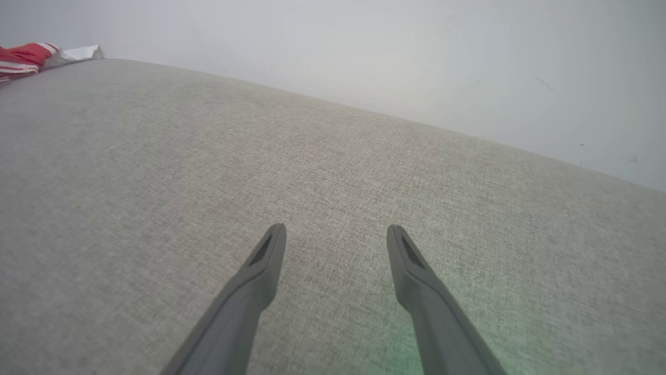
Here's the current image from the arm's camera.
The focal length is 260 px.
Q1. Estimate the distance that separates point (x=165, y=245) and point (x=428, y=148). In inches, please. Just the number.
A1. 7.2

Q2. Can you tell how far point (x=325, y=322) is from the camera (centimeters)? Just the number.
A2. 10.1

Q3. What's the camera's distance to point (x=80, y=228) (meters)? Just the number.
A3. 0.129

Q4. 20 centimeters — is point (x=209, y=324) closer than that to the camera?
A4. Yes

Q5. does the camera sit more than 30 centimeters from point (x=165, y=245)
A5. No

